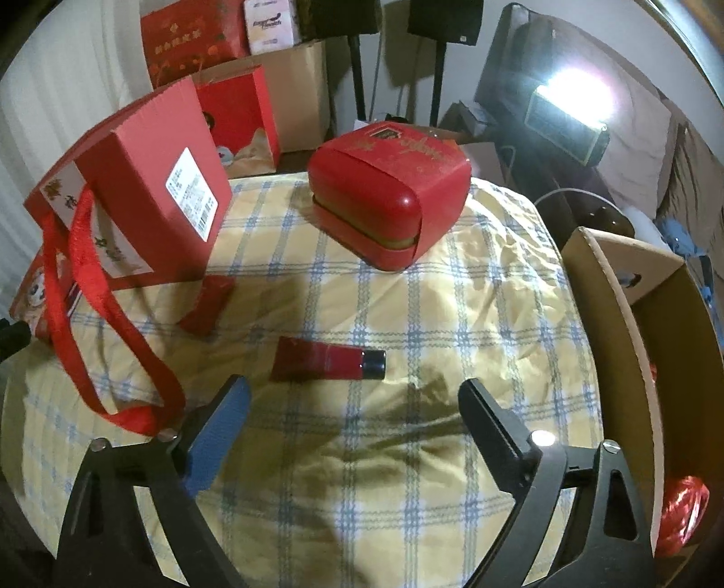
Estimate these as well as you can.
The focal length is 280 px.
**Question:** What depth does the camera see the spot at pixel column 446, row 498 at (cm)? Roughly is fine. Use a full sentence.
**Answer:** The estimated depth of the spot at pixel column 446, row 498 from the camera is 10 centimetres.

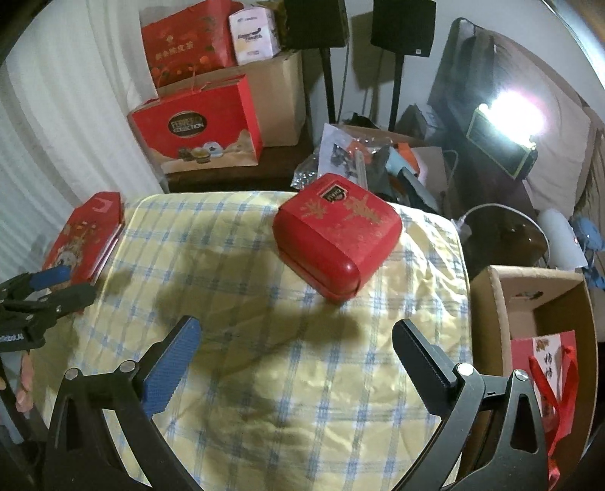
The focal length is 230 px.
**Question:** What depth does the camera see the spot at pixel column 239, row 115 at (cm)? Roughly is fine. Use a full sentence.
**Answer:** The estimated depth of the spot at pixel column 239, row 115 from the camera is 45 centimetres.

